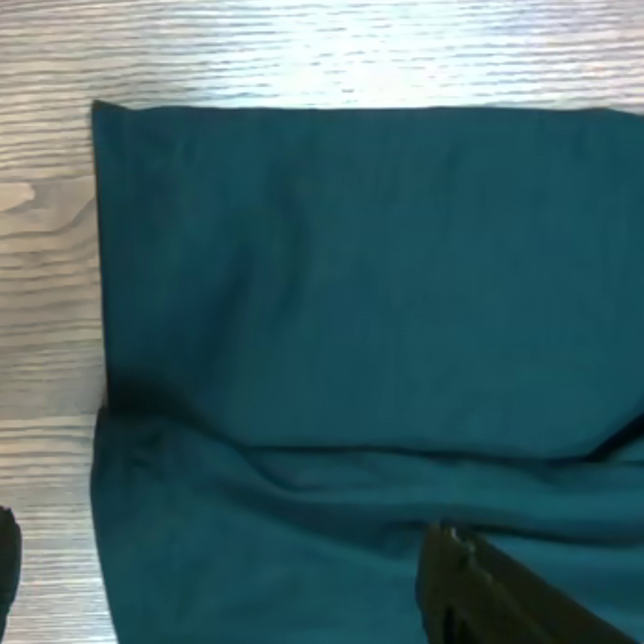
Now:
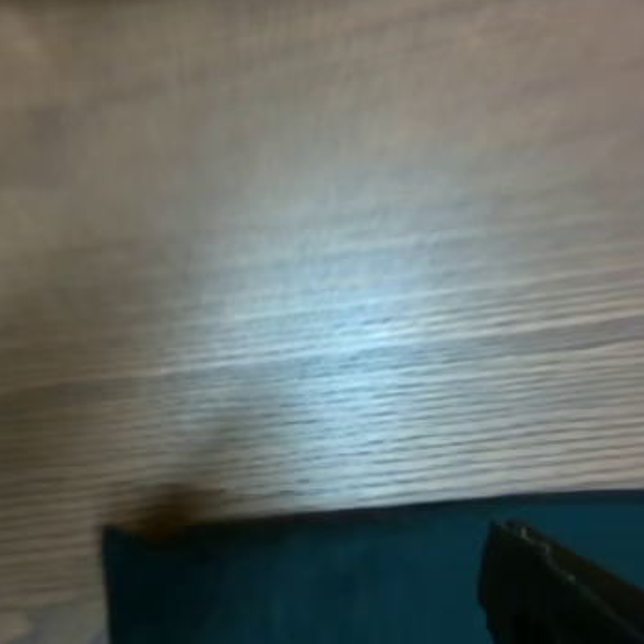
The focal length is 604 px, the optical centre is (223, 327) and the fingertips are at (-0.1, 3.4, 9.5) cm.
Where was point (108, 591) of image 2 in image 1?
[95, 160]
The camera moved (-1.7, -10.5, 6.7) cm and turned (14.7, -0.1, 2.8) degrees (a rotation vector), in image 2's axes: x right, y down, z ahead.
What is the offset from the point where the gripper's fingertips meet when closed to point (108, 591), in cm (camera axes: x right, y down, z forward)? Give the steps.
In image 1: (95, 160)
Lens distortion: small
With the camera's turn undone = (95, 160) rotated by (-14.7, 0.1, -2.8) degrees = (97, 325)
Parallax in y = 325 − 591 = -266 px
Pixels from centre = 325 − 327 = -2 px
Depth = (focal length × move down − pixels from centre × move ahead) ÷ parallax = (604 × (-10.5) − (-2) × 6.7) ÷ (-266) = (-6342 − (-13.4)) ÷ (-266) = -6328.6 ÷ (-266) = 23.8 cm
Right of the camera = (x − centre x) × depth ÷ focal length = (108 − 223) × 23.8 ÷ 604 = -4.5 cm
Down from the camera = (y − centre y) × depth ÷ focal length = (591 − 327) × 23.8 ÷ 604 = 10.4 cm
From the fingertips = (right, down, depth) − fingertips = (-4.5, 10.4, 23.8) − (-0.1, 3.4, 9.5) = (-4.4, 7.0, 14.3) cm
Would the fingertips close on that exact spot? no
